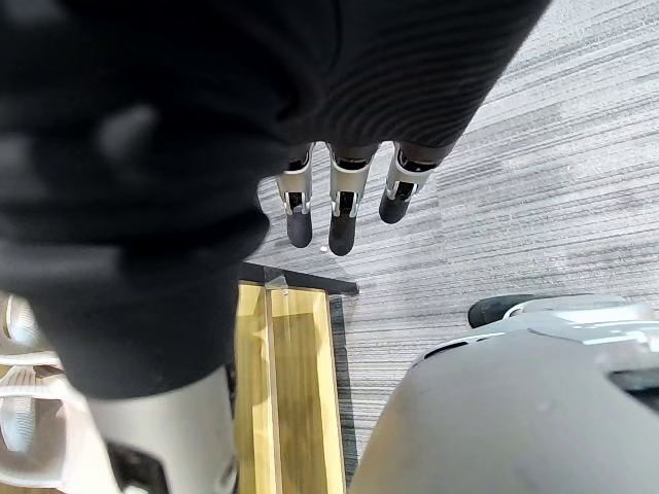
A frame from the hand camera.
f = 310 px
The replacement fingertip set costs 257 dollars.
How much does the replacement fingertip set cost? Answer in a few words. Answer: 257 dollars
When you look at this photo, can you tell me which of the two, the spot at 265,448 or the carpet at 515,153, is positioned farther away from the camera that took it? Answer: Of the spot at 265,448 and the carpet at 515,153, the camera is farther from the carpet at 515,153.
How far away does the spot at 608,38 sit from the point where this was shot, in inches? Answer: The spot at 608,38 is at a depth of 18.2 inches.
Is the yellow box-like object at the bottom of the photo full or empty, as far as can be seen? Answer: It looks empty
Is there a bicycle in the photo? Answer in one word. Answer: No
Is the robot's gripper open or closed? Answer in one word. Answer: Open
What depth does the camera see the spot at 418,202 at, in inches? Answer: Seen from the camera, the spot at 418,202 lies at a depth of 23.0 inches.
